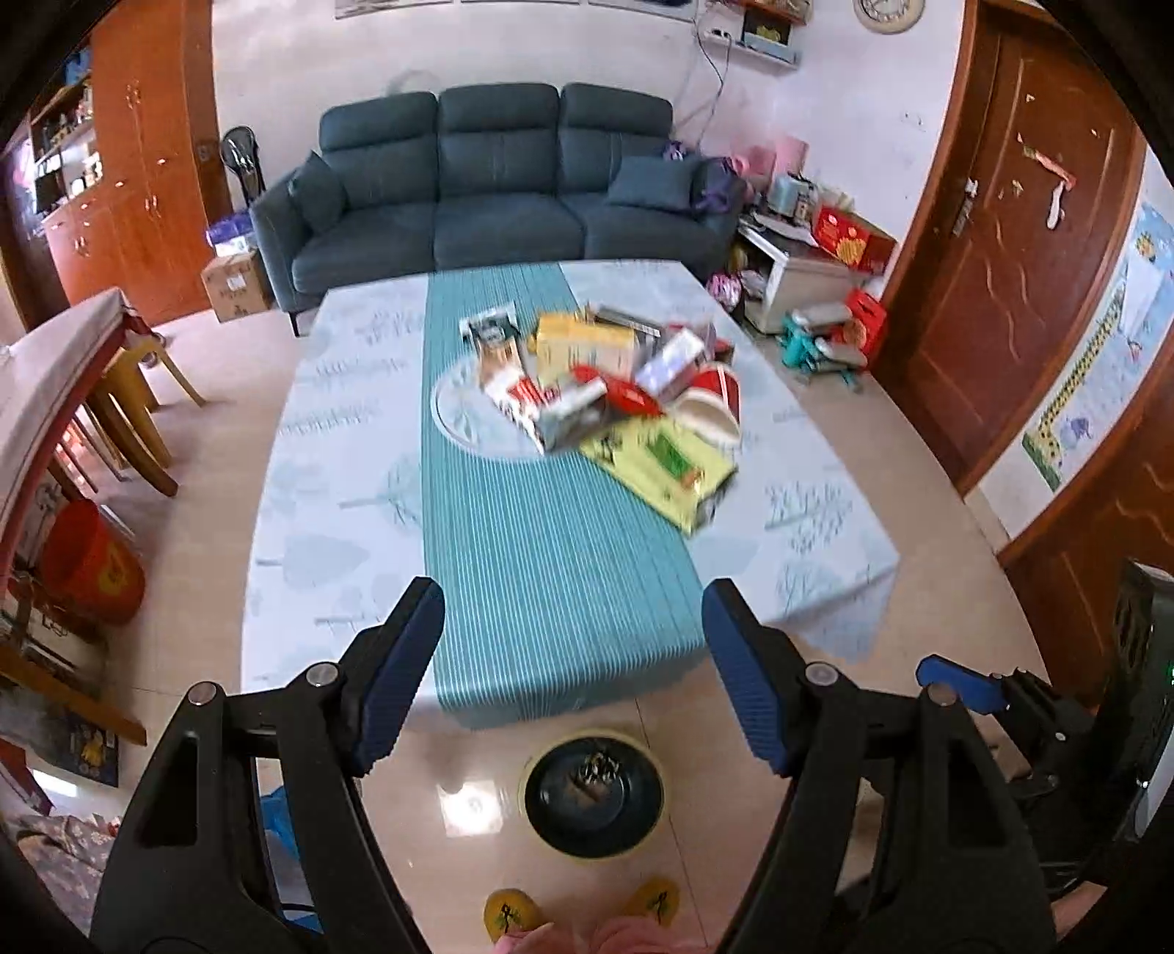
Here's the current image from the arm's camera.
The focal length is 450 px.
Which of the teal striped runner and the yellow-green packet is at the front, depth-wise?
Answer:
the teal striped runner
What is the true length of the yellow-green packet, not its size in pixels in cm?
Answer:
13.2 cm
